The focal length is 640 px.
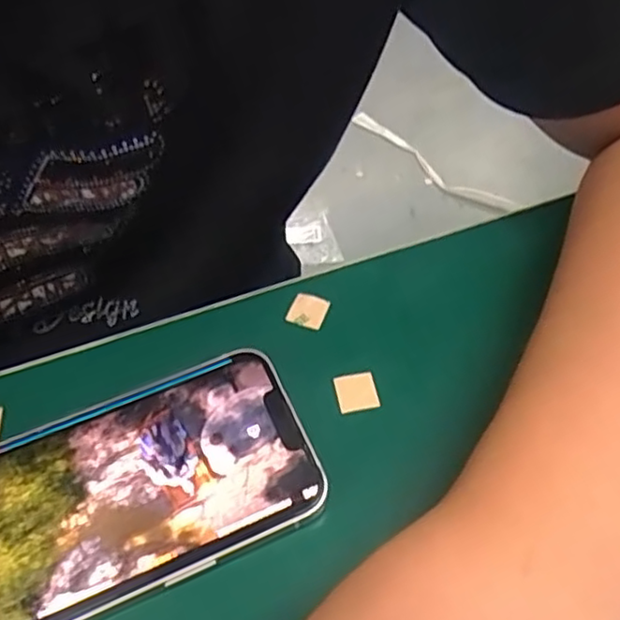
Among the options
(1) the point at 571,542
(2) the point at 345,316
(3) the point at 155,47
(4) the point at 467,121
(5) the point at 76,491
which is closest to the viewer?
(1) the point at 571,542

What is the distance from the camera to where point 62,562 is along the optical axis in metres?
0.205

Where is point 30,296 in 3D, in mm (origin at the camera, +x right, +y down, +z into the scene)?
(-124, -6, 285)

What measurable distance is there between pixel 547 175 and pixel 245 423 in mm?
1352

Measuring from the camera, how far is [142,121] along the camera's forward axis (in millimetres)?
215

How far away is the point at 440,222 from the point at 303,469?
3.894ft

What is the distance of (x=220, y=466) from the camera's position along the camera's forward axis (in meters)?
0.223

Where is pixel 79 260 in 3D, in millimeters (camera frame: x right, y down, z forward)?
(-100, -21, 277)

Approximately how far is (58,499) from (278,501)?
75 mm

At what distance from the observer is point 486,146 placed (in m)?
1.571

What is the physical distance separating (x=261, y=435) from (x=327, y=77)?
0.128 meters

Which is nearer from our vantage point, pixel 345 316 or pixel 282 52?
pixel 282 52

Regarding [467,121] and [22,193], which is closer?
[22,193]

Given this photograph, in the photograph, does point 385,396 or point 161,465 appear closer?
point 161,465

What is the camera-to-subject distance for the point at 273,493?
216mm

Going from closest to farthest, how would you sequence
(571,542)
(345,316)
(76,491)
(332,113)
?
(571,542)
(76,491)
(332,113)
(345,316)

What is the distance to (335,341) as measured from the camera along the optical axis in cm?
26.5

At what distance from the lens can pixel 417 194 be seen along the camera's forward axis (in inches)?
54.73

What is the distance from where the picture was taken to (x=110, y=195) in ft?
0.787

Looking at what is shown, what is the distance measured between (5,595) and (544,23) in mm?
248

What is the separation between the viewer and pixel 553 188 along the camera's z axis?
1.417 m

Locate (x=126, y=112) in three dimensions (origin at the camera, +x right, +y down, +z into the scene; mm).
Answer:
(-60, -65, 211)

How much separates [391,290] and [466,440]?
7.5 cm
